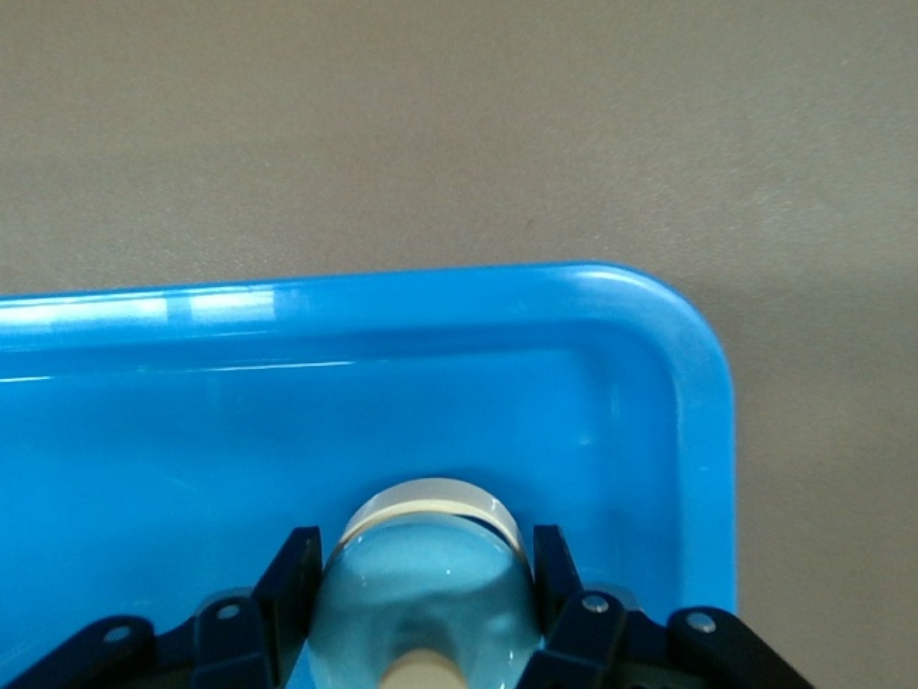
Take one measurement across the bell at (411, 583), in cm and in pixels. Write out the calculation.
True size ~ 5.3 cm
Endpoints: (322, 583), (532, 583)
Size in pixels = 532 - 322 = 210 px
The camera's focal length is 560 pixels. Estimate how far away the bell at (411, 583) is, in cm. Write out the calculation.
Depth = focal length * true size / size in pixels = 560 * 5.3 / 210 = 14.1 cm
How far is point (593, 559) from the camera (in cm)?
16.8
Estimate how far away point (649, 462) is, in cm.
14.9
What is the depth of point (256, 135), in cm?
16.7
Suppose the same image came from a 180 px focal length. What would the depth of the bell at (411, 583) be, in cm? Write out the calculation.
Depth = focal length * true size / size in pixels = 180 * 5.3 / 210 = 4.5 cm
